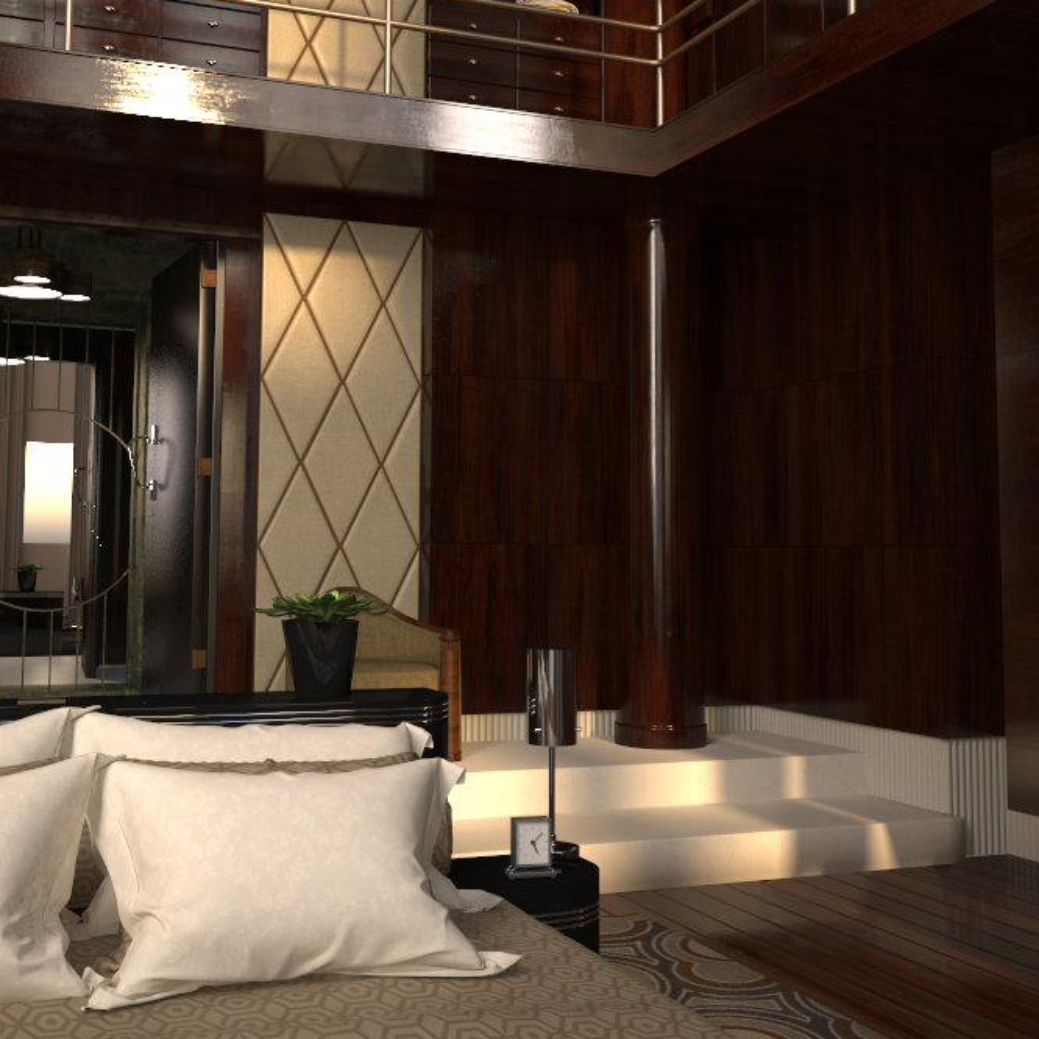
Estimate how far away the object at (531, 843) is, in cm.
246.7
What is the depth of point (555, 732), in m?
2.576
